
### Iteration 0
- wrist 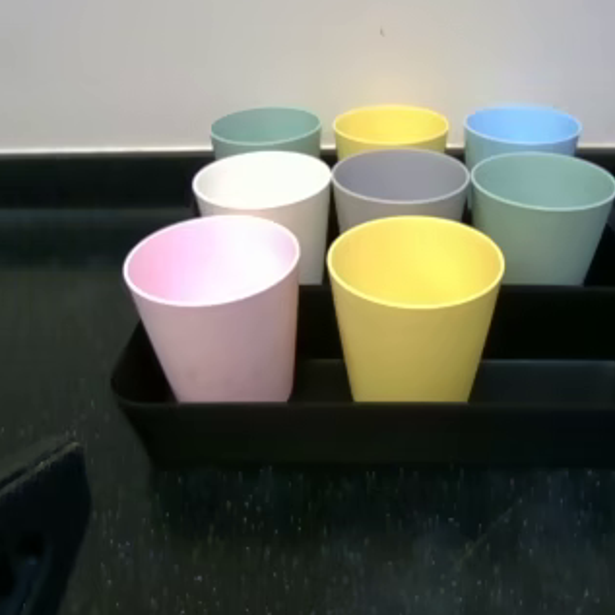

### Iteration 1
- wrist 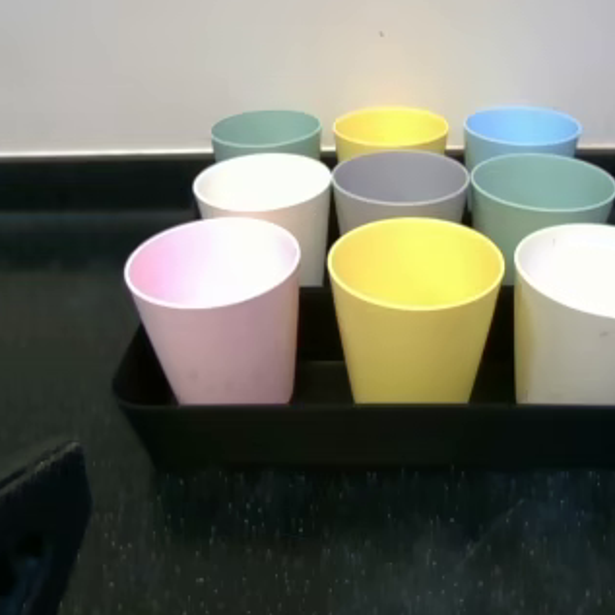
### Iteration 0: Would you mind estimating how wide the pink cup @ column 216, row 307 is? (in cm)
I'd say 6.6 cm.

